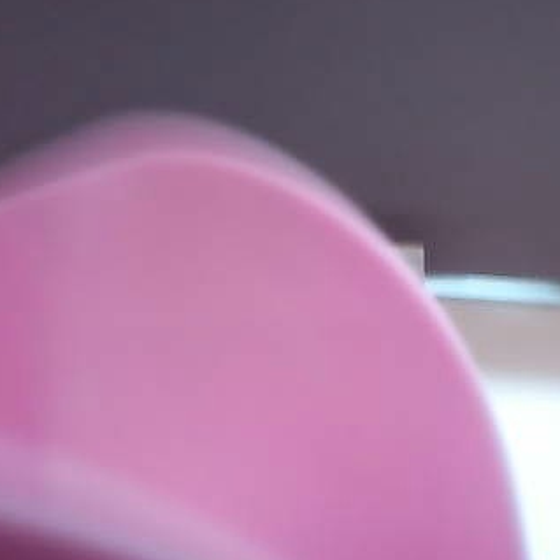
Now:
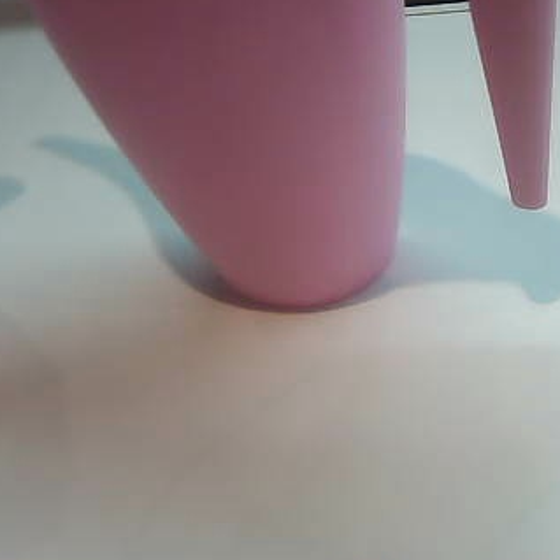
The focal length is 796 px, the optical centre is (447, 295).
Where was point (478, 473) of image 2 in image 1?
out of view
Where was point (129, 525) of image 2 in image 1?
out of view
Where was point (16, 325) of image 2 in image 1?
out of view
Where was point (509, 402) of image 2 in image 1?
out of view
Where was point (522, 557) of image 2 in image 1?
out of view
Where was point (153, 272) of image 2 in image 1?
out of view
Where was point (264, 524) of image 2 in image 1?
out of view
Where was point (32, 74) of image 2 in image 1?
out of view
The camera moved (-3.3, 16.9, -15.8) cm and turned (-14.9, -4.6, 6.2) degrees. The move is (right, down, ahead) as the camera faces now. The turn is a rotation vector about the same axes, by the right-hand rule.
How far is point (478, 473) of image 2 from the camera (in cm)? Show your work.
Same point in image 1: out of view, so can't triangulate
Depth by eye ≈ 25.5 cm
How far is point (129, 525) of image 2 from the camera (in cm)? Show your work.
Same point in image 1: out of view, so can't triangulate
Depth by eye ≈ 26.0 cm
